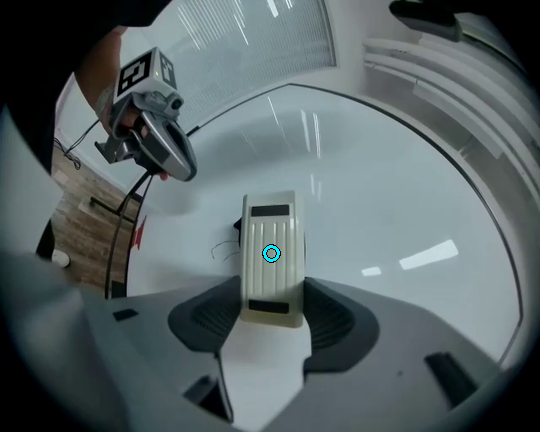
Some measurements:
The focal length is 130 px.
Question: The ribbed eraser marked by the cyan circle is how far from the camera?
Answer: Around 90 millimeters

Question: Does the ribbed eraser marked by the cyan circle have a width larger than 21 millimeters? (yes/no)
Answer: Yes

